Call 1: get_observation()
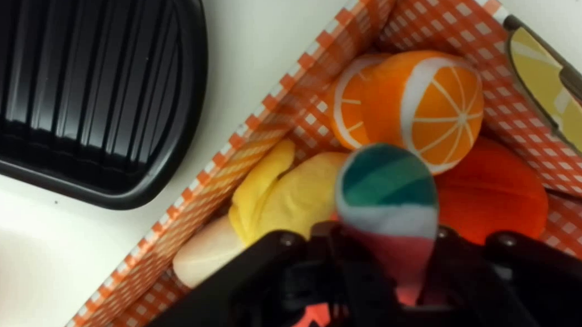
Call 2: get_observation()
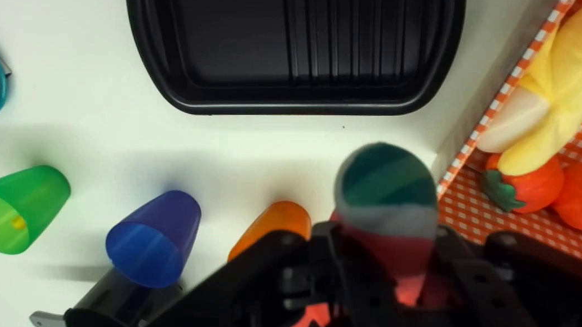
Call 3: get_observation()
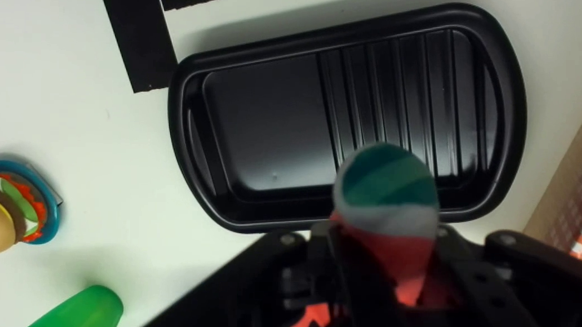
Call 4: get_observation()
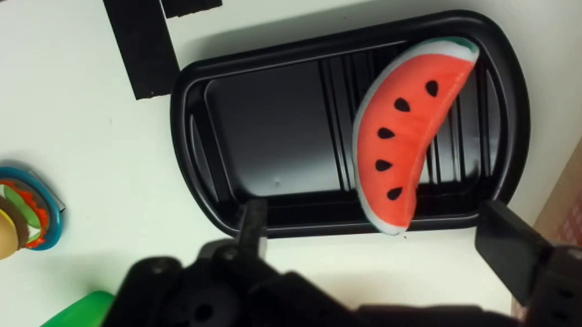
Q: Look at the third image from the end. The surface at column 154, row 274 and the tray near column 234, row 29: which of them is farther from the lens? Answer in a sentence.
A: The more distant is the surface at column 154, row 274.
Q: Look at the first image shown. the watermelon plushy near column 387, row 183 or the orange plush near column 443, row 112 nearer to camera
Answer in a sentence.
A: I'd say the watermelon plushy.
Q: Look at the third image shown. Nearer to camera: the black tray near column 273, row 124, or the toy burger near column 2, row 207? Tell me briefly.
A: Going with the black tray.
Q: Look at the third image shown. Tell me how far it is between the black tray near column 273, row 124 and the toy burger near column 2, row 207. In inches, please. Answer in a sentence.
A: It comes to 10.8 inches.
